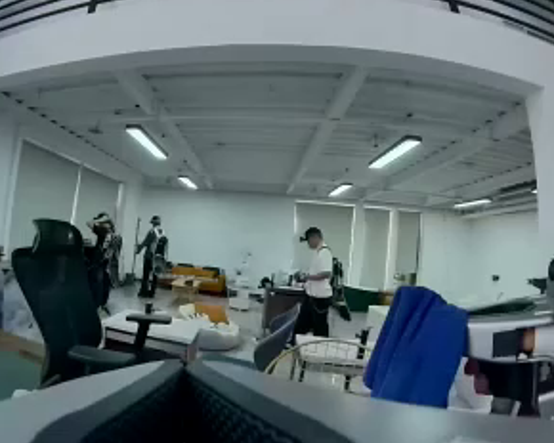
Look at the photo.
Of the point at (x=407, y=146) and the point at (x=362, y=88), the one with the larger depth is the point at (x=407, y=146).
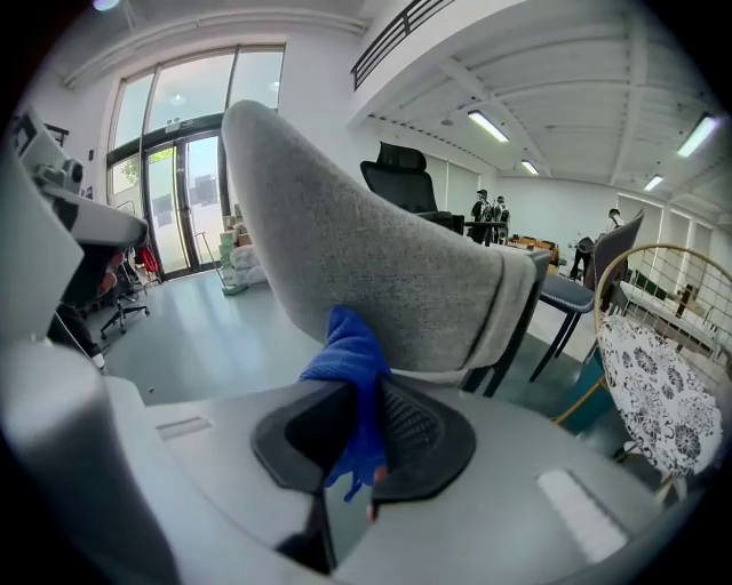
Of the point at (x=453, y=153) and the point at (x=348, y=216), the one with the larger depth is the point at (x=453, y=153).
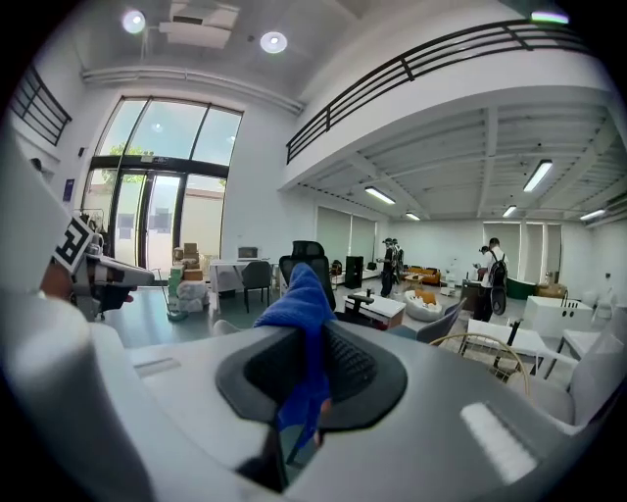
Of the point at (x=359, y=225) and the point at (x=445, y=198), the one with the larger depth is the point at (x=359, y=225).
